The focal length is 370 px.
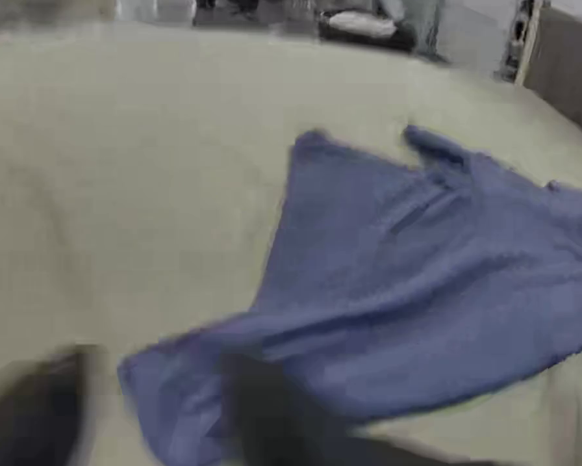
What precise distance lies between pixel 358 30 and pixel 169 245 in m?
2.59

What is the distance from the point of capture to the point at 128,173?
36.6cm

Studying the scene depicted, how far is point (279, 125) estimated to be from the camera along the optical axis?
52.3cm

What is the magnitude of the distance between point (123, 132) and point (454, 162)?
486 mm

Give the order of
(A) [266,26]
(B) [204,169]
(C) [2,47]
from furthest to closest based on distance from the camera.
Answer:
(A) [266,26] → (C) [2,47] → (B) [204,169]

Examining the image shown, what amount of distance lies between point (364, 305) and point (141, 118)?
0.38m

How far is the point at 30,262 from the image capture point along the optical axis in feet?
0.82

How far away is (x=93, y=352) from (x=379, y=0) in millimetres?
2947

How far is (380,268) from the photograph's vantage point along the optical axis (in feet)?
1.11

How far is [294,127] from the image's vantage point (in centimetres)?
52.7

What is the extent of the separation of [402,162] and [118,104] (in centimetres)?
42.6

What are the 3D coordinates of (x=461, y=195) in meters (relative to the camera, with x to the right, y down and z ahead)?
(0.225, -0.040, 0.461)

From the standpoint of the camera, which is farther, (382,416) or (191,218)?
(191,218)

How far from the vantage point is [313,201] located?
395 millimetres

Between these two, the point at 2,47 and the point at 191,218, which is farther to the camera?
the point at 2,47

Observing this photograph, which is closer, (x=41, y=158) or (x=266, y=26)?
(x=41, y=158)

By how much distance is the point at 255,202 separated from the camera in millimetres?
380

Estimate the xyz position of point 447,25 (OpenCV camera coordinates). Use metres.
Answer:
(1.636, -1.821, 3.033)

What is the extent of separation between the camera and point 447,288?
0.33 m

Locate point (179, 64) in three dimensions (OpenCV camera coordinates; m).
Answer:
(-0.206, -0.334, 0.655)

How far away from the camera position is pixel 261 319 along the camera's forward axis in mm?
267

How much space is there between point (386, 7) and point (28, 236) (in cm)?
289.7

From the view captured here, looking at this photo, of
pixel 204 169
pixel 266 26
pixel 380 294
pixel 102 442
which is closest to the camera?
pixel 102 442
